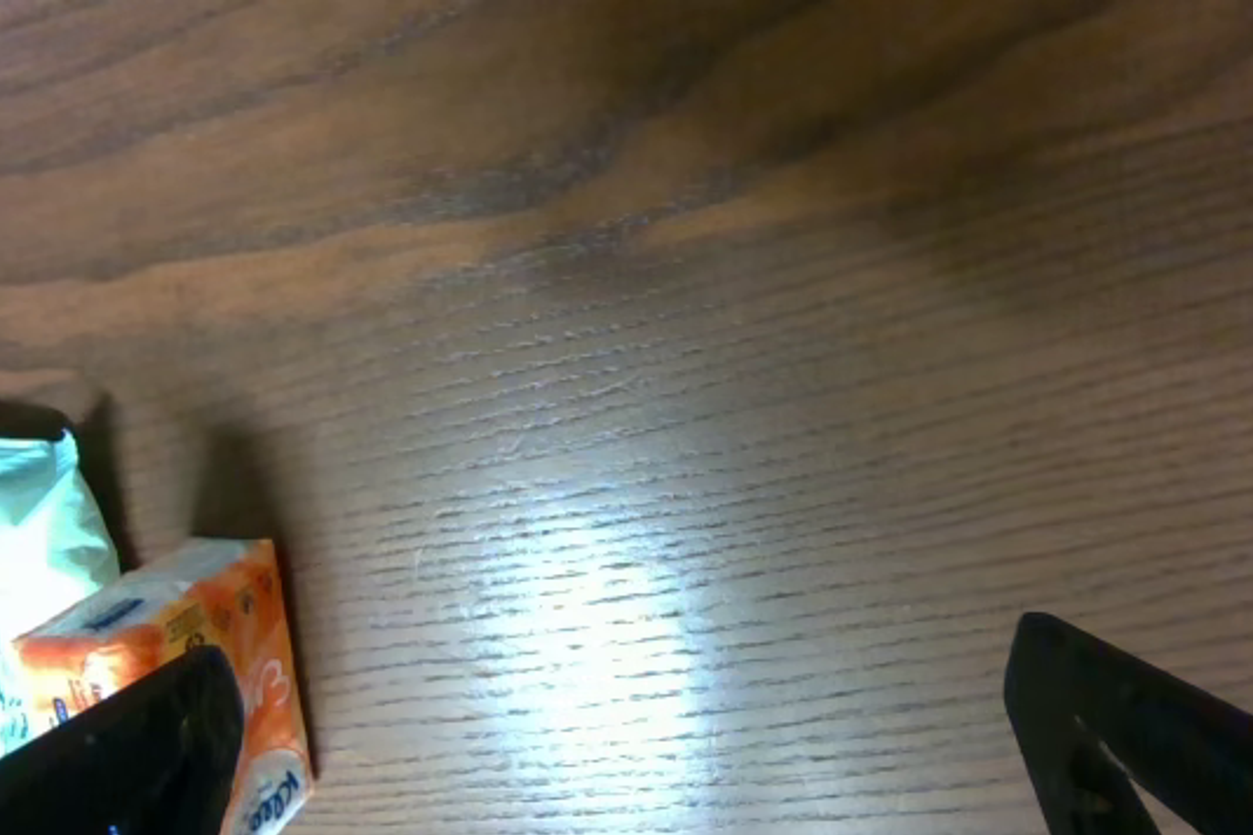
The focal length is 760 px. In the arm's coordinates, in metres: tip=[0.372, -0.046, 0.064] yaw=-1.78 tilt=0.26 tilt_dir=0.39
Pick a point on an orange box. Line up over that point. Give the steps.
Orange box: at (188, 622)
Where the gripper would land: (655, 506)
Gap right in the picture: about -0.090 m
Gap up in the picture: about -0.018 m
Picture right, in the arm's axes = (cos(yaw), sin(yaw)) = (cos(-1.78), sin(-1.78)) = (-0.208, -0.978)
Picture up, in the arm's axes = (-sin(yaw), cos(yaw)) = (0.978, -0.208)
Move = gap right * picture right + gap up * picture up = -0.090 * (-0.208, -0.978) + (-0.018) * (0.978, -0.208) = (0.001, 0.092) m
Target = tip + move = (0.372, -0.046) + (0.001, 0.092) = (0.373, 0.046) m
Length of the move = sqrt(0.001^2 + 0.092^2) = 0.092 m
Lined up before the move (within 0.02 m)? 0.092 >= 0.02, so no
